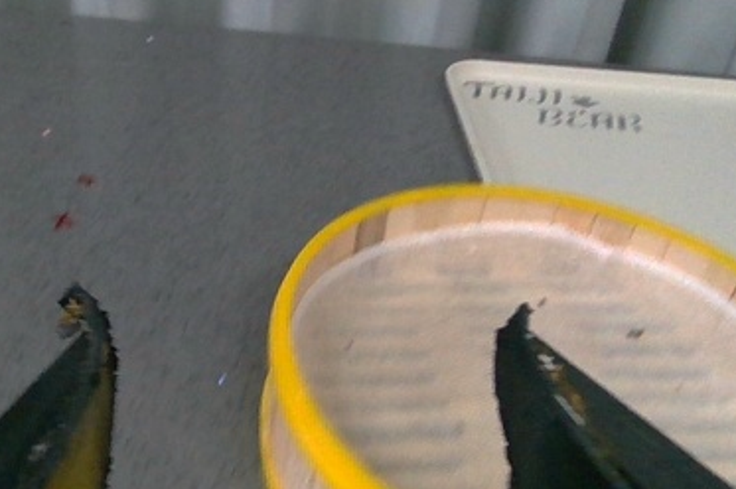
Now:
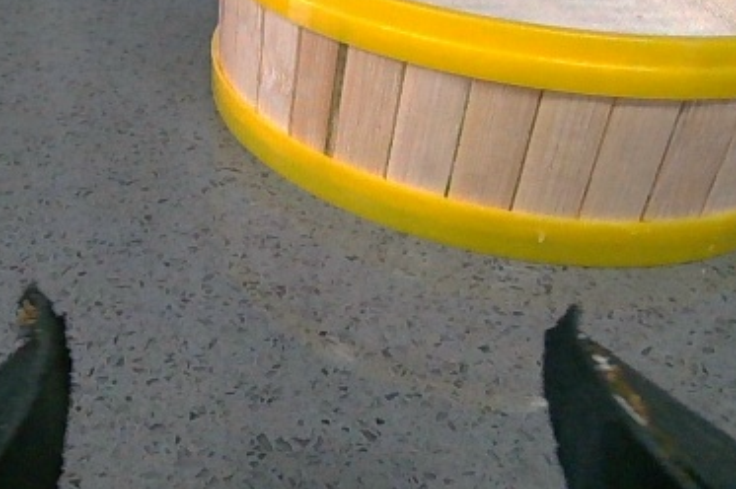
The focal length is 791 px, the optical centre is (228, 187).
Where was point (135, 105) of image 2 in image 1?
[187, 486]
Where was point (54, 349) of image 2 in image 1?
on the gripper
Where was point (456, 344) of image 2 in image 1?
out of view
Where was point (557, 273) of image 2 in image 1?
out of view
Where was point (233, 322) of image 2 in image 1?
out of view
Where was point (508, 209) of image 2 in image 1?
out of view
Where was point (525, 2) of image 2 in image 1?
hidden
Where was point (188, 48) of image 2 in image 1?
[237, 385]
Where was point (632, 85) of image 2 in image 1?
out of view
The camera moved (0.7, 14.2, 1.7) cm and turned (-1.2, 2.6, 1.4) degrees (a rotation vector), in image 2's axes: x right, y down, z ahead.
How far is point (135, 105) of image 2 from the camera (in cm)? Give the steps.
Match in image 1: (187, 486)
Lens distortion: small
With the camera's turn undone = (187, 486) rotated by (1.2, -2.6, -1.4) degrees = (158, 469)
Disparity in y = 469 - 105 = 364 px
Pixels from centre = 469 - 187 = 282 px
Depth = (focal length * move down - pixels from centre * move ahead) / disparity = (791 * 14.2 - 282 * 1.7) / 364 = (11232.2 - 479.4) / 364 = 10752.8 / 364 = 29.5 cm
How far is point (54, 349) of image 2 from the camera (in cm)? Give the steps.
Match in image 1: it moves with the camera, so can't triangulate
Depth: about 9.2 cm
